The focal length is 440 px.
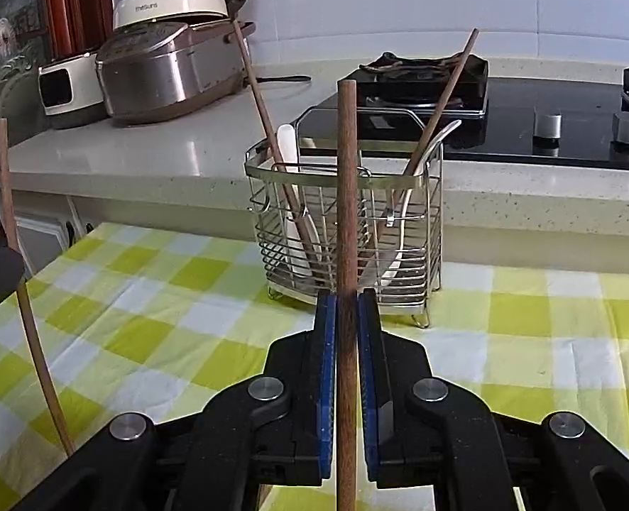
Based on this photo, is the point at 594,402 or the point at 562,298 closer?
the point at 594,402

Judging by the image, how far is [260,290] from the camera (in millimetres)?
451

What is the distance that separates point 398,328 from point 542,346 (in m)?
0.126

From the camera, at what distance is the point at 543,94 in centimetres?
61.3

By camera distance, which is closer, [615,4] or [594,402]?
[594,402]

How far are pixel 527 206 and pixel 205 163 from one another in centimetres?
37.3

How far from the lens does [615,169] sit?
371mm

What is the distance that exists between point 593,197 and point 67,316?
1.814ft

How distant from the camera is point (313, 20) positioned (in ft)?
2.981

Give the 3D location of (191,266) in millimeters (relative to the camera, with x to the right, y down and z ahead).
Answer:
(-145, 15, 505)

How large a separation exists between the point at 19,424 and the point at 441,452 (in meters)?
0.392

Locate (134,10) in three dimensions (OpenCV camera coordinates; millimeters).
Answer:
(-345, -441, 671)

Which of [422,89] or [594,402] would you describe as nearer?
[594,402]

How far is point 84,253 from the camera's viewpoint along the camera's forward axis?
564mm

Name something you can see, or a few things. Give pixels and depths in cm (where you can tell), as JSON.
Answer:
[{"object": "green-and-white checked cloth", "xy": [554, 339], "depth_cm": 32.8}, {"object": "wire utensil basket", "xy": [316, 275]}, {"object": "black gas hob", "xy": [589, 133], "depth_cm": 44.1}]

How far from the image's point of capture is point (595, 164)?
37.9 centimetres

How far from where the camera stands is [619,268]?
0.370 meters

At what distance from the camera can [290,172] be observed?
1.078 feet
